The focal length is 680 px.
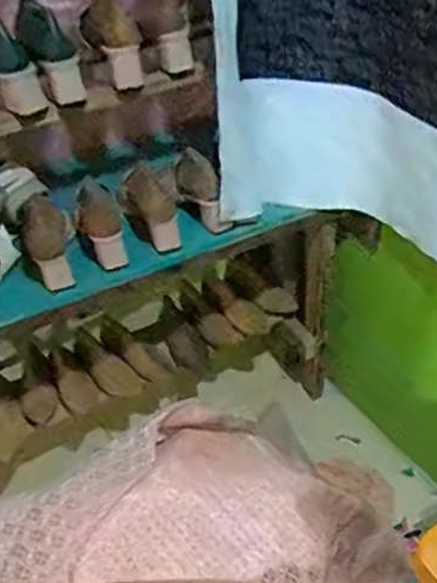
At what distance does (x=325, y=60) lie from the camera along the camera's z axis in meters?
1.244

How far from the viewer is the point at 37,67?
1.117 metres

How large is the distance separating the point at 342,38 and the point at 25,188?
0.587m

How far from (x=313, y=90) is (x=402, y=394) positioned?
27.35 inches

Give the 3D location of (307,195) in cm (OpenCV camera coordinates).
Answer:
(17.4, -17.5, 134.0)

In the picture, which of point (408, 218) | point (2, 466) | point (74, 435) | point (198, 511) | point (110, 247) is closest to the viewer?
point (198, 511)

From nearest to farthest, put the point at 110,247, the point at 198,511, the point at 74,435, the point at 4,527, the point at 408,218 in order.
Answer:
the point at 198,511 < the point at 4,527 < the point at 110,247 < the point at 408,218 < the point at 74,435

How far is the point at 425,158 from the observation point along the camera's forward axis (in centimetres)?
133.2

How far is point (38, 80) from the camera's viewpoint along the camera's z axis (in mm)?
1104

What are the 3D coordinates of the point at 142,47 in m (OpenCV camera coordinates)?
(-0.112, -0.375, 1.197)

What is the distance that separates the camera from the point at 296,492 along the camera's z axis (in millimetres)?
894

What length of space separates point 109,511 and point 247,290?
0.867 meters

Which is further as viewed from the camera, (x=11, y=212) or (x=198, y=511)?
(x=11, y=212)

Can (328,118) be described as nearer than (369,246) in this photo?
Yes

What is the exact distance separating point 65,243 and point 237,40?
433mm

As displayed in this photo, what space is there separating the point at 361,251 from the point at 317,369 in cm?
34.6

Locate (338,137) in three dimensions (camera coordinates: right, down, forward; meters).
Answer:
(0.227, -0.275, 1.314)

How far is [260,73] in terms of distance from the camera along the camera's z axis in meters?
1.222

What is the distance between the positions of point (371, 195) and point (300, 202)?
144 millimetres

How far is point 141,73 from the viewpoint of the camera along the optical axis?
4.045ft

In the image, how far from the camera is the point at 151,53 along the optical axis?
1.209 meters

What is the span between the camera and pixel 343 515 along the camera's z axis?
97.1cm
